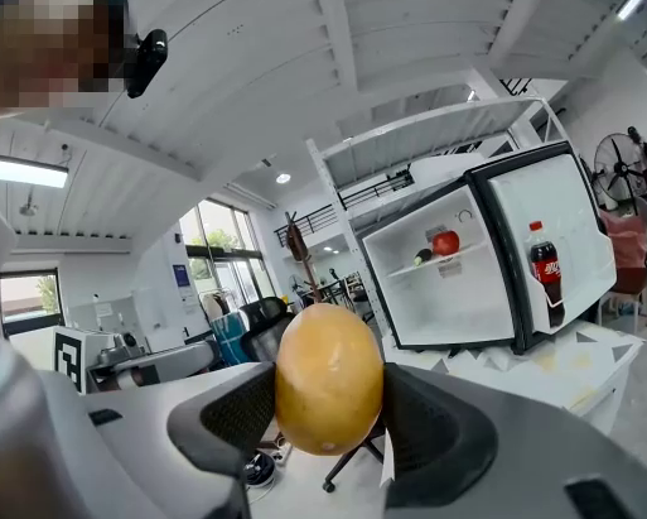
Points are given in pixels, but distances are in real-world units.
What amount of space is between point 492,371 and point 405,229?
552 millimetres

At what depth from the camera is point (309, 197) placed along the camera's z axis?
6.697 m

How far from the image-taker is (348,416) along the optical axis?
0.070 meters

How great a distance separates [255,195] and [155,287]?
4435 millimetres

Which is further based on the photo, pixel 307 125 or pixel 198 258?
pixel 198 258

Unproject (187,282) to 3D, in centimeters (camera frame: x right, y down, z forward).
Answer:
(-262.9, 41.4, 323.4)

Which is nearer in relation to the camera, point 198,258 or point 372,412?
point 372,412

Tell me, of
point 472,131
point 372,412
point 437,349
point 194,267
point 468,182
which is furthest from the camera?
point 194,267

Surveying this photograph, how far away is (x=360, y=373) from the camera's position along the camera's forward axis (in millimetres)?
78

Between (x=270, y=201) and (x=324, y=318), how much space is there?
7524 millimetres

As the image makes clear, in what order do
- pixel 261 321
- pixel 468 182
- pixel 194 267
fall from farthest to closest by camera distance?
pixel 194 267
pixel 261 321
pixel 468 182

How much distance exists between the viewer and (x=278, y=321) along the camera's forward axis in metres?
1.161

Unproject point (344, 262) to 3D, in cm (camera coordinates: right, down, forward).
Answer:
(71.0, 8.2, 628.9)

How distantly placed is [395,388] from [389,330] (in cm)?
91.7

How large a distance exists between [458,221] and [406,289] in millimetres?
324

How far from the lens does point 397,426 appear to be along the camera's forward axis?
0.066 meters

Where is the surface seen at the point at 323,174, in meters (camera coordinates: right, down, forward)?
(-0.001, -0.495, 1.072)

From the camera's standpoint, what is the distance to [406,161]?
4.887ft

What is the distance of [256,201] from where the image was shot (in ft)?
21.132

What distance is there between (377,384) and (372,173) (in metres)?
1.731

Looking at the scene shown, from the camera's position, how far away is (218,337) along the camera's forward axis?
2.825 metres

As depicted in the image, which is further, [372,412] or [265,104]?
[265,104]

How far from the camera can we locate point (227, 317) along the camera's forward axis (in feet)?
9.448
